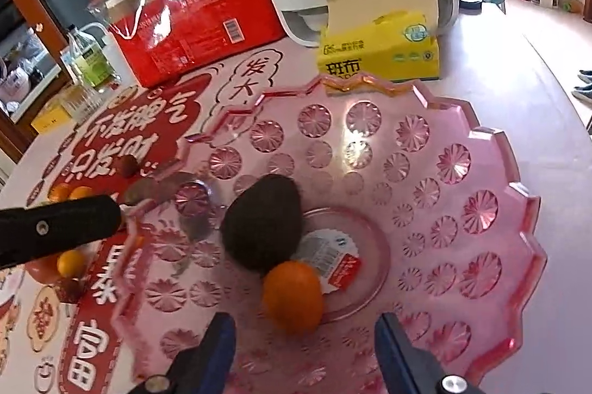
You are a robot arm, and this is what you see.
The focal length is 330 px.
With the pink patterned tray seen at 395,167 as the goal, is the required motion of the orange seen at 292,299 to the left or to the right in the image? -> right
Is the orange seen at 292,299 too wide to fit between gripper fingers opened all the way to 75 millimetres? Reply YES or NO. -> NO
To put the pink patterned tray seen at 395,167 at the orange seen at 292,299, which way in the frame must it move? Answer with up or down. -> down
